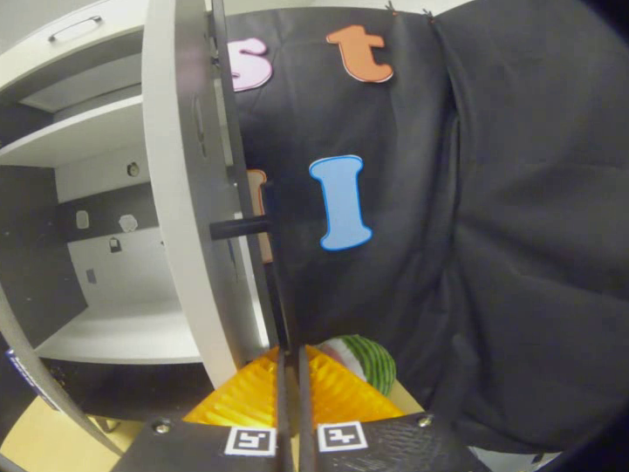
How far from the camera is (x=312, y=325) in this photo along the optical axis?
2.623 feet

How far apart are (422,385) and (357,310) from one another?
1.711 feet

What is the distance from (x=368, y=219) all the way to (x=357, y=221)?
0.112 ft

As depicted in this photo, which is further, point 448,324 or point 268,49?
point 448,324

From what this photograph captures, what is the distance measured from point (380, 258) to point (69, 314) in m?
0.820

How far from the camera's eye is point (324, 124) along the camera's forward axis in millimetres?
718

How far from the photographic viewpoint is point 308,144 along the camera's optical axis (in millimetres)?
724

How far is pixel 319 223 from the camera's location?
29.90 inches

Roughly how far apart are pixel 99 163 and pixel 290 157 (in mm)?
485

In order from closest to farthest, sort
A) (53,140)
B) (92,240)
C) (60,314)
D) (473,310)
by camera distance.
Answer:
(53,140)
(60,314)
(92,240)
(473,310)

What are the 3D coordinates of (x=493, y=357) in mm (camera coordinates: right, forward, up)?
(585, 677, -432)

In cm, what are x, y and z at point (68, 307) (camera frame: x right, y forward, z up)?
(-52.8, 41.0, -18.3)

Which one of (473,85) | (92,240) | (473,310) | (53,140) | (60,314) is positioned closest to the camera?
(53,140)

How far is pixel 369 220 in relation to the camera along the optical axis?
0.777 metres

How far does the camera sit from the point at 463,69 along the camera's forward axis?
63.2 centimetres

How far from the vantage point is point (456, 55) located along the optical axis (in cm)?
63.2

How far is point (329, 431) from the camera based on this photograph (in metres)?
0.064

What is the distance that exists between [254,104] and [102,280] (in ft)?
2.176

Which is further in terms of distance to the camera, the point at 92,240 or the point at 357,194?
the point at 357,194

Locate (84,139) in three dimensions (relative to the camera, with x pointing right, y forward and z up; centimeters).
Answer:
(-37.1, 31.3, 18.3)

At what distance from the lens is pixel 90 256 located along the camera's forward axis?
48.4cm

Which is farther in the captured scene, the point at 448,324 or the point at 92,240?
the point at 448,324

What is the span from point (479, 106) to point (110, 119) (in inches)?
34.89
